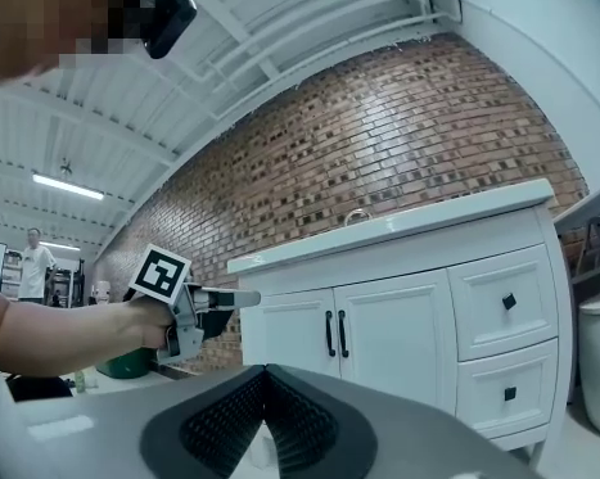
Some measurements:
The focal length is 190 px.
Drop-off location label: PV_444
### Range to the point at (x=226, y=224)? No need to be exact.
1.5 m

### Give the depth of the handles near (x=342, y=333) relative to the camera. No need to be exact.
0.5 m

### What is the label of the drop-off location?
PV_444

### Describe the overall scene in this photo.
A wide-angle view shows an indoor space with a brick wall, a pale ceiling and a white cabinet with doors and drawers. An arm reaches in from the left with a gripper device at the hand, and the dark jaws of another gripper are at the bottom. Another person stands in the background on the left.

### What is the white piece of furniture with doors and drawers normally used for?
Storing things

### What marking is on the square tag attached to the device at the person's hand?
It has a black and white blocky square pattern, like a fiducial marker.

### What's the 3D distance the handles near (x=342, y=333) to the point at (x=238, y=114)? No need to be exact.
2.2 m

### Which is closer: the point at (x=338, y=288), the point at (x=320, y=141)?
the point at (x=338, y=288)

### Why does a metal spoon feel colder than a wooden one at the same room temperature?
Metal conducts heat away from your hand faster than wood does.

